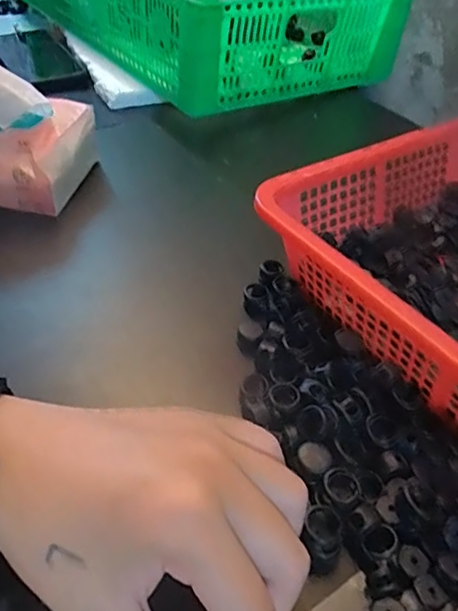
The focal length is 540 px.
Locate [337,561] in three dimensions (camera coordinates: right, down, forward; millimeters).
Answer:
(48, 113, 244)

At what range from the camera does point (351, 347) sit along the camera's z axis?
312mm

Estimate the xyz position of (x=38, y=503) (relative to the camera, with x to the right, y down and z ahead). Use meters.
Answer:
(-0.064, 0.066, 0.179)

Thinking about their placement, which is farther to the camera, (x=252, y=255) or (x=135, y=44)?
(x=135, y=44)

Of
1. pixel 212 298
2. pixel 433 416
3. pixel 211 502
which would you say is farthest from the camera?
pixel 212 298

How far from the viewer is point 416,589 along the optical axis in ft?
0.754

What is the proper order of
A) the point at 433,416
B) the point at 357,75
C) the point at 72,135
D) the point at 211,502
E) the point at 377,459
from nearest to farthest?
the point at 211,502 → the point at 377,459 → the point at 433,416 → the point at 72,135 → the point at 357,75

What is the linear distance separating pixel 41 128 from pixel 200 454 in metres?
0.310

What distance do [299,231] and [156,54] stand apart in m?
0.346

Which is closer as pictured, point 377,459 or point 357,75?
point 377,459

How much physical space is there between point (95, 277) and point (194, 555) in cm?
23.5

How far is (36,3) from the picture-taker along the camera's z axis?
0.742 metres

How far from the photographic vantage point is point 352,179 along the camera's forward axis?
36.5 centimetres

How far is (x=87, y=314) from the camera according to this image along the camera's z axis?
0.345 meters

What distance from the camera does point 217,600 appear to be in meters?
0.174

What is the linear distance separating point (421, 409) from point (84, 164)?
0.316 m

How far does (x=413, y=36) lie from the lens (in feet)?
2.206

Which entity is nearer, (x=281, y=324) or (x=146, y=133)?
(x=281, y=324)

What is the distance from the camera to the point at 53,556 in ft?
0.589

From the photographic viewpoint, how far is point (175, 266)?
39.0cm

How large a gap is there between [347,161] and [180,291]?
0.140m

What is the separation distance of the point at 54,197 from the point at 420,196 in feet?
0.903

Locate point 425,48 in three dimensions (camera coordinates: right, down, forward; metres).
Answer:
(0.237, -0.311, 0.665)
